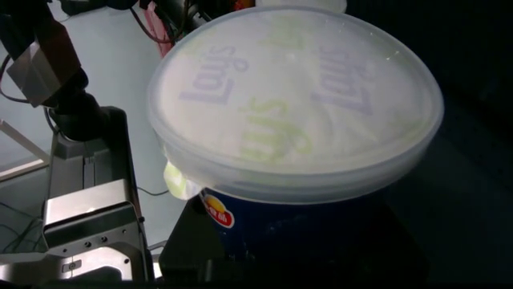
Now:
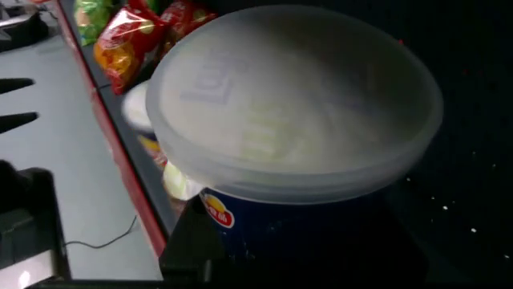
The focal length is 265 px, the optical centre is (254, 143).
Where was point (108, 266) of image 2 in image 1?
[162, 212]
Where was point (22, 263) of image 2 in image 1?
[100, 186]
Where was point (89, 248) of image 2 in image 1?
[147, 194]
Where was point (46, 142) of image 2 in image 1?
[114, 96]
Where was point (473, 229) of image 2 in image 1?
out of view
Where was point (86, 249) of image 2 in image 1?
[146, 194]
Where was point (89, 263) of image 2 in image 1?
[146, 207]
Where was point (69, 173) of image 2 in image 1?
[132, 126]
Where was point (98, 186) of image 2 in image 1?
[156, 140]
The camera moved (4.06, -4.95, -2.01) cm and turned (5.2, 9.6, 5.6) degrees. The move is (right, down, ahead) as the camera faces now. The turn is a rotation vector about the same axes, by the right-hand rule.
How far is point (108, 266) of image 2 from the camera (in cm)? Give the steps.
Same point in image 1: (162, 212)
Lens distortion: small
With the camera's turn undone = (162, 212) rotated by (-5.2, -9.6, -5.6) degrees = (114, 257)
Shift in y = 257 - 266 = -9 px, too small to triangulate
Depth: about 117.1 cm
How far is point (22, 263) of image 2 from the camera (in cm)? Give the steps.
Same point in image 1: (100, 186)
Lens distortion: small
With the camera's turn undone = (100, 186) rotated by (-5.2, -9.6, -5.6) degrees = (36, 238)
Shift in y = 238 - 263 = -25 px
Pixels from centre = 238 - 143 = 95 px
Depth = (focal length * move down - pixels from centre * move ahead) / shift = (265 * (-4.95) - 95 * (-2.01)) / (-25) = (-1311.75 - (-190.95)) / (-25) = -1120.8 / (-25) = 44.8 cm
